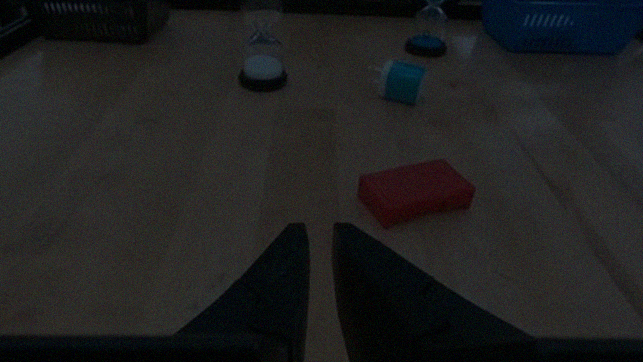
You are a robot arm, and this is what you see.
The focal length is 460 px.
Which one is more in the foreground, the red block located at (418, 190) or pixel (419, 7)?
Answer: the red block located at (418, 190)
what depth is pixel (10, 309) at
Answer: 8.0 in
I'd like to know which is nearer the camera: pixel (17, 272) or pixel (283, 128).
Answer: pixel (17, 272)
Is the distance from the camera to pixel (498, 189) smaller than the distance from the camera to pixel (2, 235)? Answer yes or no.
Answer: no
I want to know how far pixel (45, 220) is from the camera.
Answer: 9.9 in
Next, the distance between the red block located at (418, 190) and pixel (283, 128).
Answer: 5.0 in
